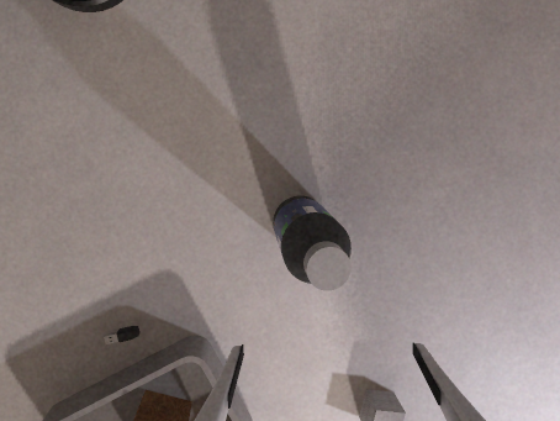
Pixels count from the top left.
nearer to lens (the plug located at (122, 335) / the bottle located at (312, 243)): the bottle
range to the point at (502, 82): 38.0 cm
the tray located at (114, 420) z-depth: 40.9 cm
